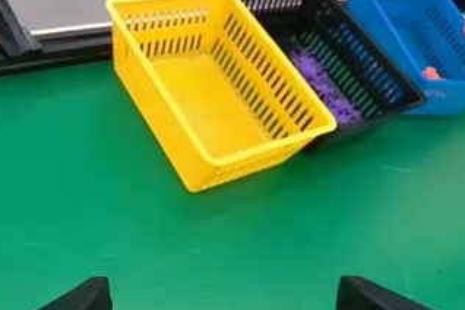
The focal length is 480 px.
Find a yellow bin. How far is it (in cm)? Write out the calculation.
Location: (233, 110)
Opposite edges: (142, 113), (268, 36)
Size in pixels = sqrt((268 - 142)**2 + (113 - 36)**2) = 148 px
True size ~ 11.0 cm
Depth = focal length * true size / size in pixels = 480 * 11.0 / 148 = 35.7 cm
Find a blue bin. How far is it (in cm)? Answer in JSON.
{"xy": [399, 6], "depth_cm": 48.4}
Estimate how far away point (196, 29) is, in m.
0.37
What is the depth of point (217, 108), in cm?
37.0
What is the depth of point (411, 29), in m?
0.51
